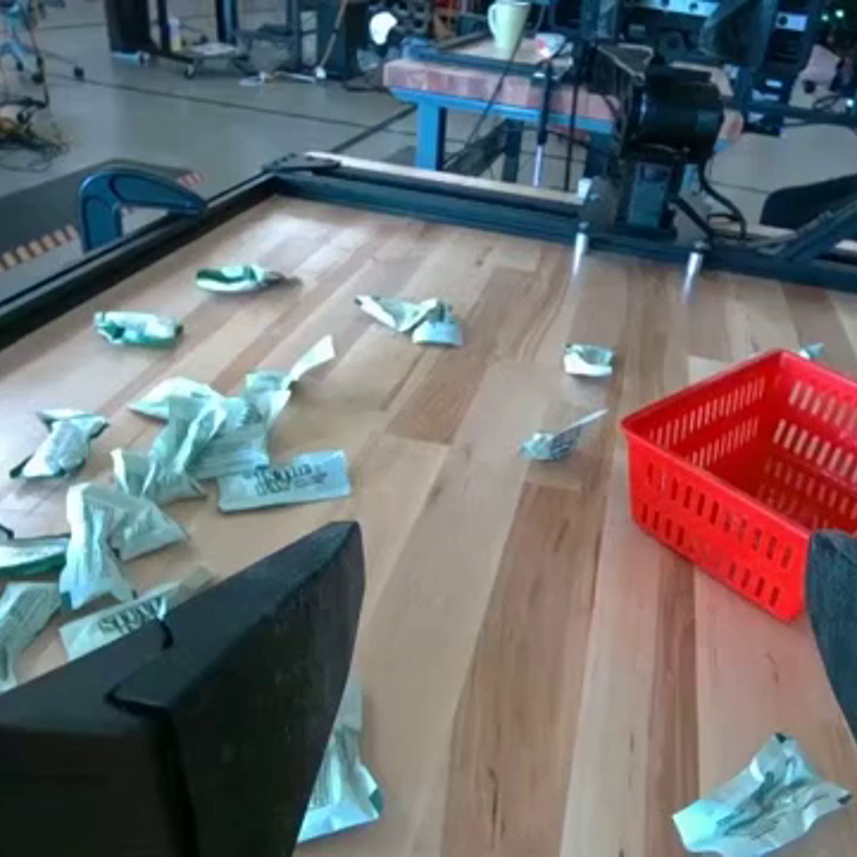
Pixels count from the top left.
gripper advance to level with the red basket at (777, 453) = 0.325 meters
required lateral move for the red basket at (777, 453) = right
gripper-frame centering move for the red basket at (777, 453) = right 0.135 meters; down 0.109 meters
